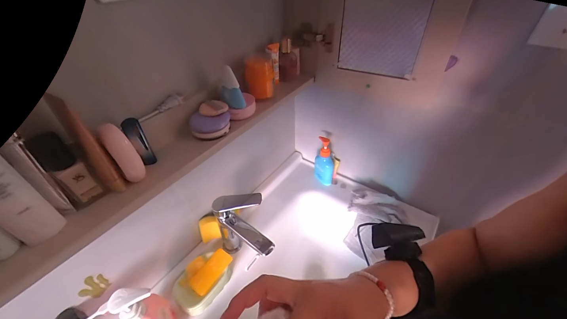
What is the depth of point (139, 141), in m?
0.369
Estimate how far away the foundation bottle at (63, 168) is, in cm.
31.4
